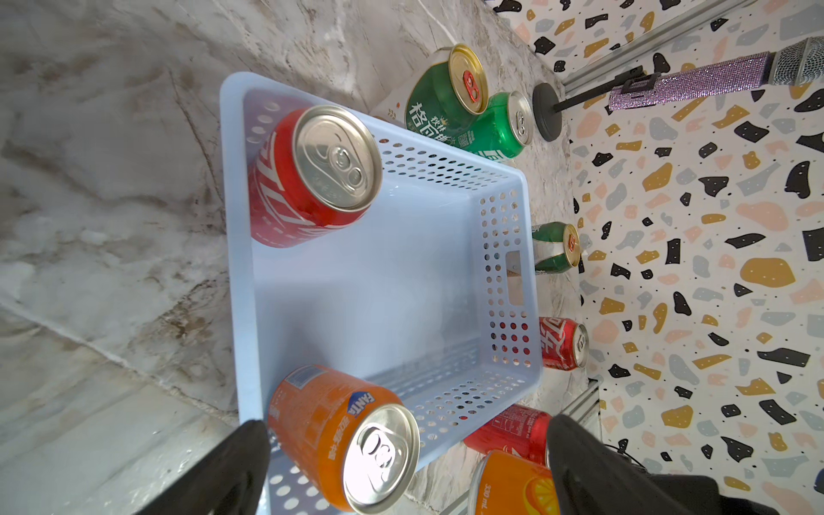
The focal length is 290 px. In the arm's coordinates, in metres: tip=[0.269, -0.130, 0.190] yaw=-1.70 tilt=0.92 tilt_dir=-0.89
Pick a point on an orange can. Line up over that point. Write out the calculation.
Orange can: pixel (344, 428)
Going straight down, the gripper lands at: (255, 364)
Offset right in the picture ≈ 0.019 m
Offset up in the picture ≈ -0.022 m
Picture right, in the arm's axes = (cos(yaw), sin(yaw)) = (cos(-1.70), sin(-1.70)) = (-0.129, -0.992)
Picture up, in the arm's axes = (-sin(yaw), cos(yaw)) = (0.992, -0.129)
Move = offset right × picture right + offset up × picture up = 0.019 × (-0.129, -0.992) + (-0.022) × (0.992, -0.129) = (-0.024, -0.016) m
Goal = tip + move = (0.269, -0.130) + (-0.024, -0.016) = (0.245, -0.146) m
Length of the move = √((-0.024)² + (-0.016)²) = 0.029 m
Lined up to begin with (within 0.02 m)? 0.029 ≥ 0.02, so no
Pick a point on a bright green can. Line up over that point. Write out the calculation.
Bright green can: pixel (496, 138)
Going straight down, the gripper lands at: (255, 364)
Offset right in the picture ≈ 0.189 m
Offset up in the picture ≈ 0.204 m
Picture right, in the arm's axes = (cos(yaw), sin(yaw)) = (cos(-1.70), sin(-1.70)) = (-0.129, -0.992)
Picture up, in the arm's axes = (-sin(yaw), cos(yaw)) = (0.992, -0.129)
Move = offset right × picture right + offset up × picture up = 0.189 × (-0.129, -0.992) + 0.204 × (0.992, -0.129) = (0.178, -0.214) m
Goal = tip + move = (0.269, -0.130) + (0.178, -0.214) = (0.447, -0.344) m
Length of the move = √(0.178² + (-0.214)²) = 0.278 m
Lined up to begin with (within 0.02 m)? 0.278 ≥ 0.02, so no
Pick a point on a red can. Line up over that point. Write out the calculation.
Red can: pixel (564, 337)
Going straight down, the gripper lands at: (255, 364)
Offset right in the picture ≈ 0.335 m
Offset up in the picture ≈ 0.006 m
Picture right, in the arm's axes = (cos(yaw), sin(yaw)) = (cos(-1.70), sin(-1.70)) = (-0.129, -0.992)
Picture up, in the arm's axes = (-sin(yaw), cos(yaw)) = (0.992, -0.129)
Move = offset right × picture right + offset up × picture up = 0.335 × (-0.129, -0.992) + 0.006 × (0.992, -0.129) = (-0.037, -0.333) m
Goal = tip + move = (0.269, -0.130) + (-0.037, -0.333) = (0.232, -0.463) m
Length of the move = √((-0.037)² + (-0.333)²) = 0.335 m
Lined up to begin with (within 0.02 m)? 0.335 ≥ 0.02, so no
